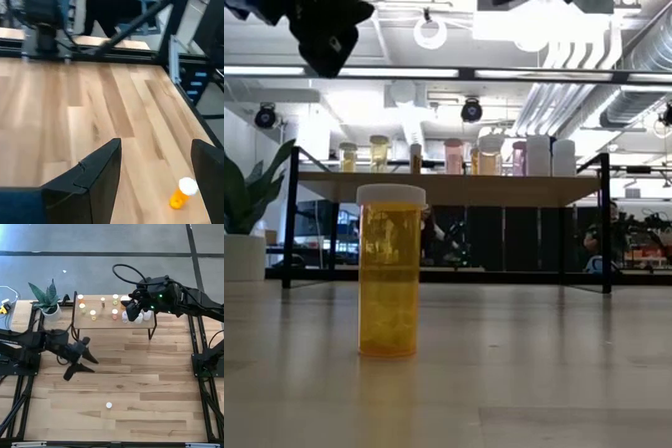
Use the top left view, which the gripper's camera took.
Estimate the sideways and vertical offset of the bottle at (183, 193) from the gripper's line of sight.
Shift it 2.1 inches right and 6.3 inches down.
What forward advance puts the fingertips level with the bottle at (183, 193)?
Roughly 5.8 inches ahead of the tips.
